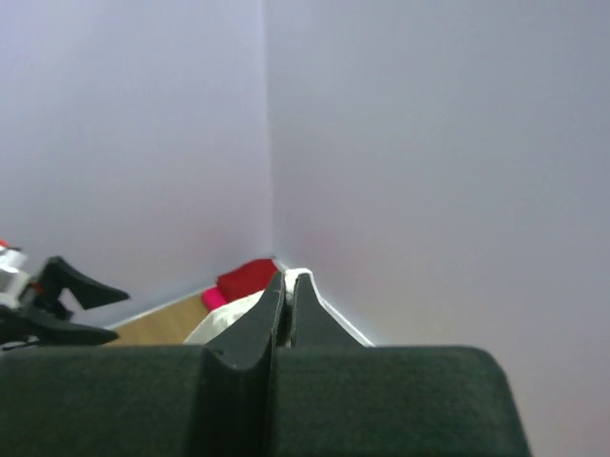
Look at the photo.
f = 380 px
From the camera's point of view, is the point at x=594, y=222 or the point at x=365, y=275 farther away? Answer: In terms of distance to the camera, between the point at x=365, y=275 and the point at x=594, y=222 the larger belongs to the point at x=365, y=275.
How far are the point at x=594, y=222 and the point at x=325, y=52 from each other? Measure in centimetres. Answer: A straight line from the point at x=594, y=222 to the point at x=325, y=52 would be 56 centimetres long.
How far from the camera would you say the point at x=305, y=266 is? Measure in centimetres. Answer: From where the picture was taken, the point at x=305, y=266 is about 108 centimetres away.
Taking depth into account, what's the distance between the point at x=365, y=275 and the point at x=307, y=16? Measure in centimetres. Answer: In the real scene, the point at x=365, y=275 and the point at x=307, y=16 are separated by 57 centimetres, point to point.
